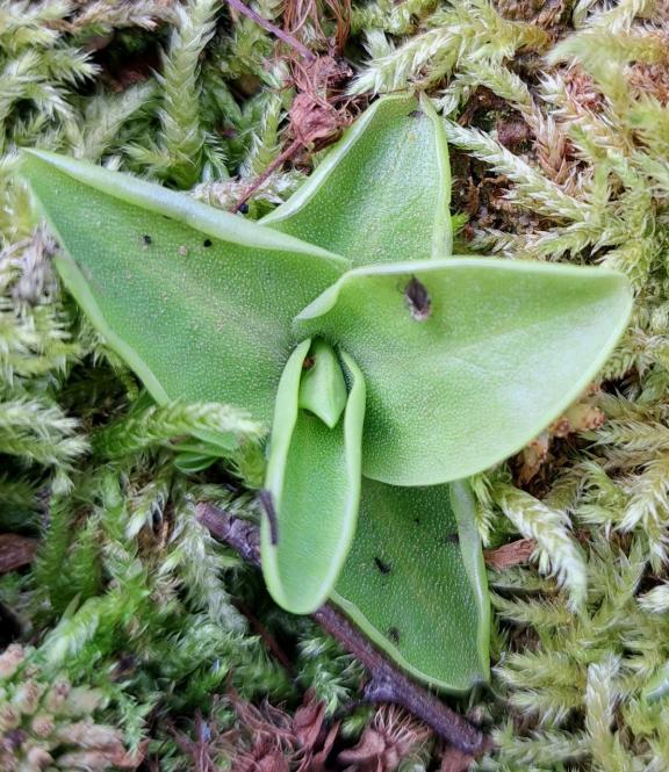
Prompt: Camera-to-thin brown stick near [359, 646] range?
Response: 13.4 centimeters

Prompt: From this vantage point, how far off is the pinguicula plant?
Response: 12.6 centimeters

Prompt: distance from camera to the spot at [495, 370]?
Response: 11.7 centimeters

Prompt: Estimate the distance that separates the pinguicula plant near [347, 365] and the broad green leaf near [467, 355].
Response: 1.4 centimeters

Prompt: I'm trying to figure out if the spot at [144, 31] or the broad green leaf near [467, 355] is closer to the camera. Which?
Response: The broad green leaf near [467, 355]

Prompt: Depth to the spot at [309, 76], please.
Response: 14.3 centimeters

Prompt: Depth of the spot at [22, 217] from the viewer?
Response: 13.1 centimeters

